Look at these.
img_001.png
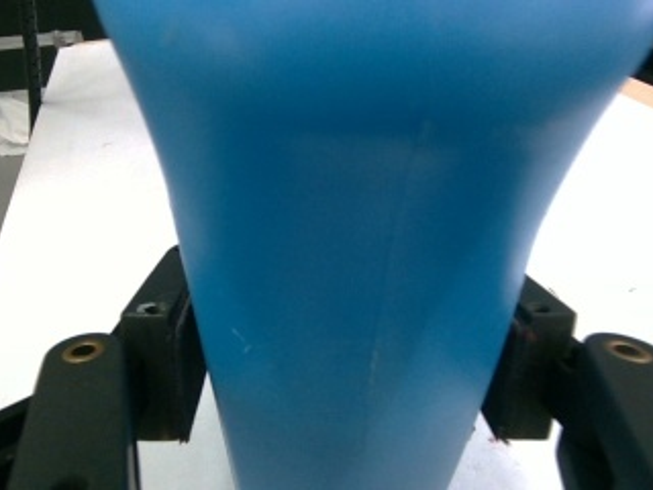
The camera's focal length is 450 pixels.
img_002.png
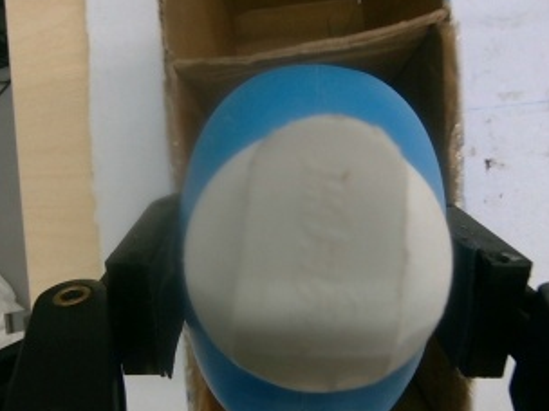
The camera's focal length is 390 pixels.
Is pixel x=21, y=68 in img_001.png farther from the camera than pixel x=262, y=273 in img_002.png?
yes
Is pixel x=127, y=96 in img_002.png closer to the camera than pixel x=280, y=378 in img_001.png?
no
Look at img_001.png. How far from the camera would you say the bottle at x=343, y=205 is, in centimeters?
4.6 centimeters
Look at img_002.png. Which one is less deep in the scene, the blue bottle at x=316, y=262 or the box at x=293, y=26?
the blue bottle
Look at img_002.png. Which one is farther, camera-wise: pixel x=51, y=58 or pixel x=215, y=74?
pixel x=51, y=58
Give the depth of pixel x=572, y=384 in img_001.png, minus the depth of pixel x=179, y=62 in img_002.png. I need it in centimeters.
-6.4 centimeters
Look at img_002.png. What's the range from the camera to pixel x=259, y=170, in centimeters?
6.5 centimeters
